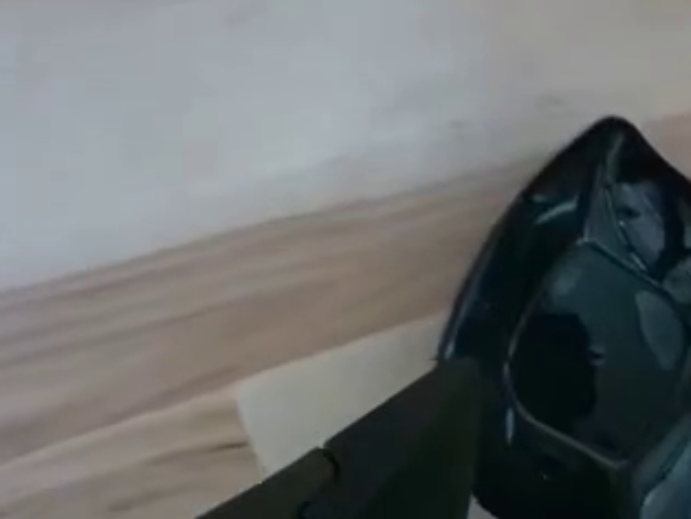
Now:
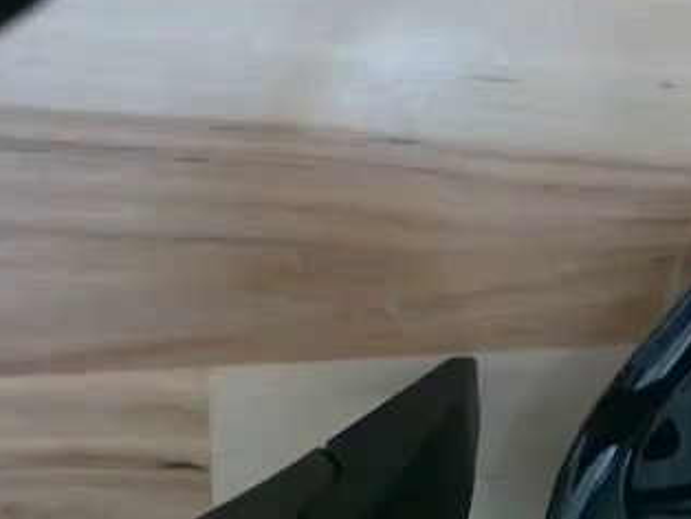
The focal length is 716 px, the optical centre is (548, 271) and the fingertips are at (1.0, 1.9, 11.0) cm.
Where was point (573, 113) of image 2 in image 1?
[398, 163]
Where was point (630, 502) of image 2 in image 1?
[521, 397]
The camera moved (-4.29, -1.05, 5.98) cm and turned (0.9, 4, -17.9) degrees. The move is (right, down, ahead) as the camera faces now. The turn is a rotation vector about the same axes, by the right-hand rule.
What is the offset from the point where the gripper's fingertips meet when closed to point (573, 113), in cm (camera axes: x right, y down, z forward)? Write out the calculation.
Same point in image 1: (398, 163)
Lens distortion: small
With the camera's turn undone = (398, 163) rotated by (-0.9, -4, 17.9) degrees = (386, 124)
Disparity in x = 386 - 573 = -187 px
Pixels from centre = 386 - 548 = -162 px
Depth = (focal length × move right - pixels from centre × move ahead) / disparity = (716 × (-4.29) - (-162) × 5.98) / (-187) = (-3071.64 - (-968.76)) / (-187) = -2102.88 / (-187) = 11.2 cm
Right of the camera = (x - centre x) × depth / focal length = (573 - 548) × 11.2 / 716 = 0.4 cm
Down from the camera = (y - centre y) × depth / focal length = (113 - 271) × 11.2 / 716 = -2.5 cm
Offset = (right, down, depth) - fingertips = (0.4, -2.5, 11.2) - (1.0, 1.9, 11.0) = (-0.6, -4.4, 0.2) cm
If I closed now, would that point be between the fingertips? no
